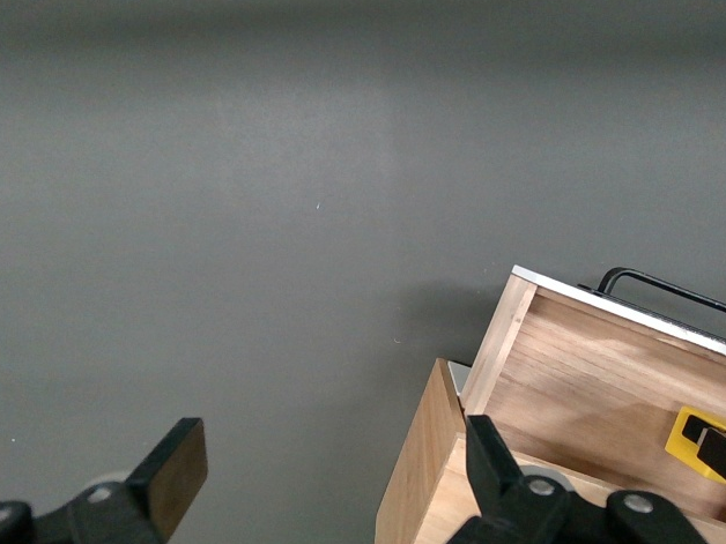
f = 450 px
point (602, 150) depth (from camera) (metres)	0.539
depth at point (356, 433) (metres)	0.625
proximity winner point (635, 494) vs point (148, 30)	point (635, 494)
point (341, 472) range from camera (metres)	0.637
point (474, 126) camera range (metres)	0.546
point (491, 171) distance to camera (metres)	0.554
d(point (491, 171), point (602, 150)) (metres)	0.134
